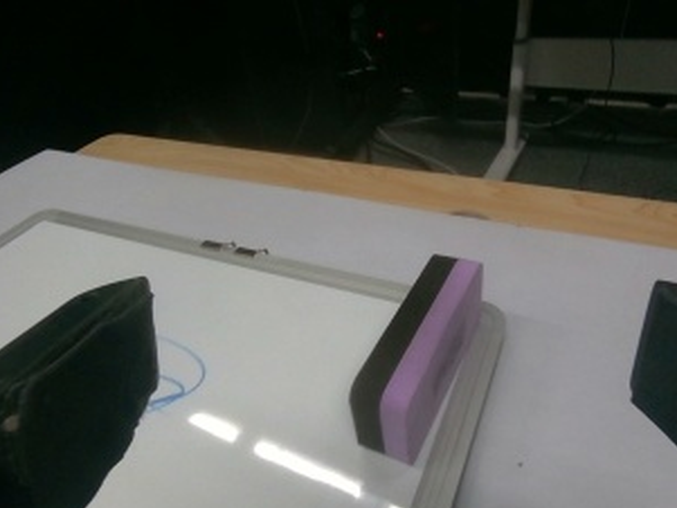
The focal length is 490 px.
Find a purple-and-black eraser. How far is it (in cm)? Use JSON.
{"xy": [405, 376], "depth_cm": 21.8}
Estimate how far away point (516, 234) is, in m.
0.385
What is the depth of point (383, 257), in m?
0.379
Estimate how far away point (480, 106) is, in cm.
209.2
